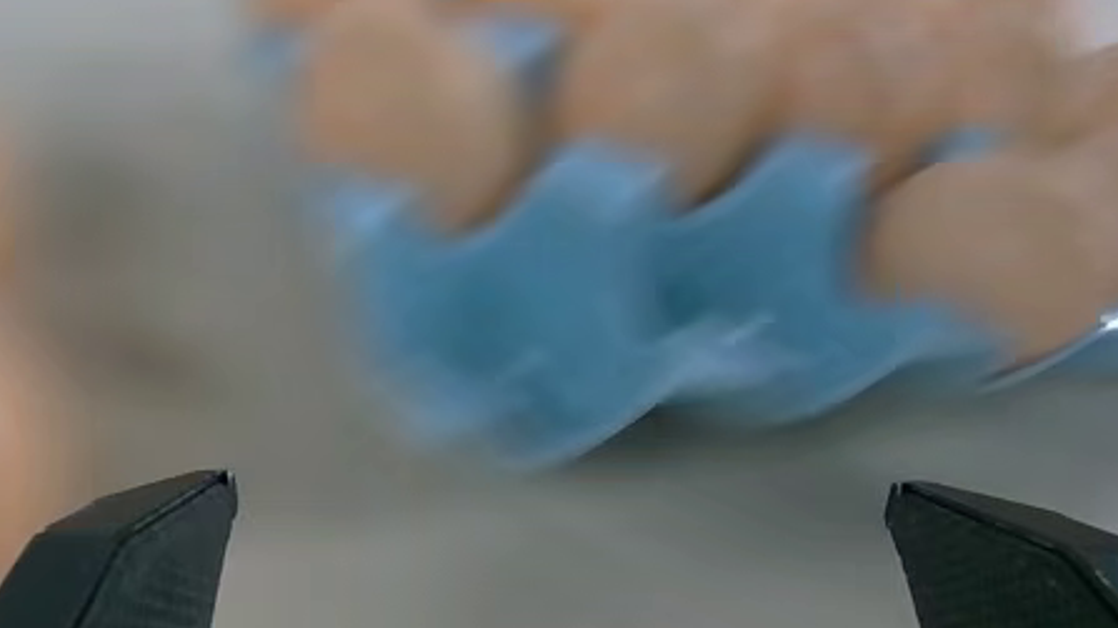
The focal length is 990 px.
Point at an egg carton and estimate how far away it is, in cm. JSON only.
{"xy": [526, 336], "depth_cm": 17.2}
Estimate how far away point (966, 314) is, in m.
0.180
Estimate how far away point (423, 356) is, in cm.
16.8
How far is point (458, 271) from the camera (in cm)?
17.3
